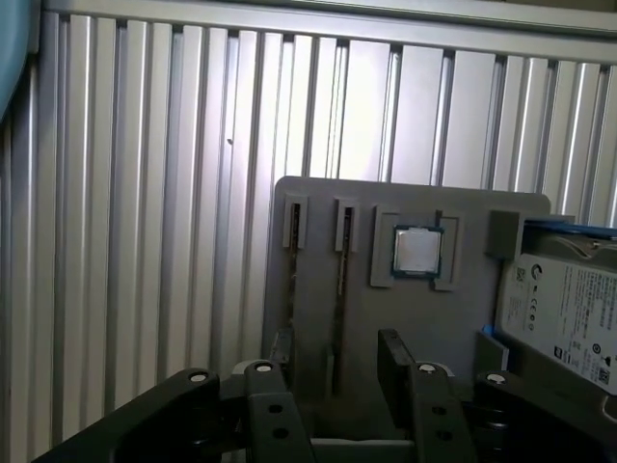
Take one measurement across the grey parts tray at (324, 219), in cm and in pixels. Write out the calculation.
Physical size ≈ 17.3 cm
Edges: (265, 303), (492, 319)
Size in the image = √((492 - 265)² + (319 - 303)²) = 228 px
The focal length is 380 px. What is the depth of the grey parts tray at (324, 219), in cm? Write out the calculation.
Depth = focal length · physical size / size in the image = 380 · 17.3 / 228 = 28.8 cm
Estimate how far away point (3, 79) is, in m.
0.240
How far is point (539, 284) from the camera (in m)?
0.237
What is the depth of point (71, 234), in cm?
28.3
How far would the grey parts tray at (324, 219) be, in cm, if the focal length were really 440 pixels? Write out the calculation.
Depth = focal length · physical size / size in the image = 440 · 17.3 / 228 = 33.4 cm
